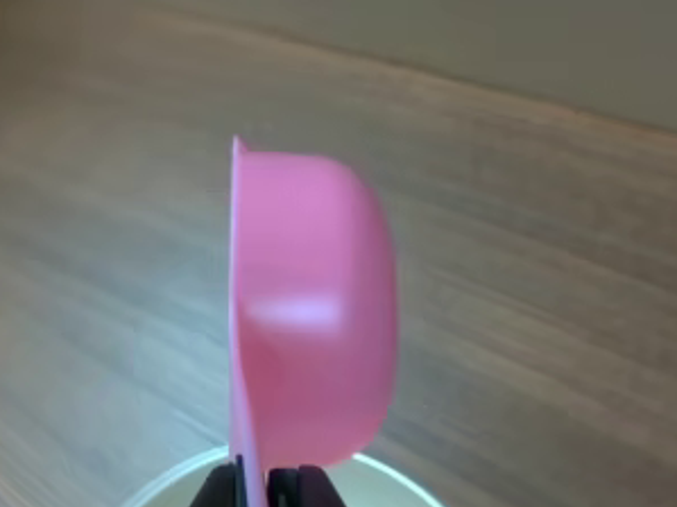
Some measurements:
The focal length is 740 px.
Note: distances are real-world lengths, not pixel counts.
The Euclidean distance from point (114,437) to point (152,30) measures 36.4 centimeters.
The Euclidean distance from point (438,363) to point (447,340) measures 1.4 centimeters.
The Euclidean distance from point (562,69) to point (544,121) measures 3.5 centimeters.
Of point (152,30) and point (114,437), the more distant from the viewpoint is point (152,30).
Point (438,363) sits 39.3 centimeters from the camera.
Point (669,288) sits 38.4 centimeters from the camera.
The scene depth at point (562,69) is 43.6 centimeters.
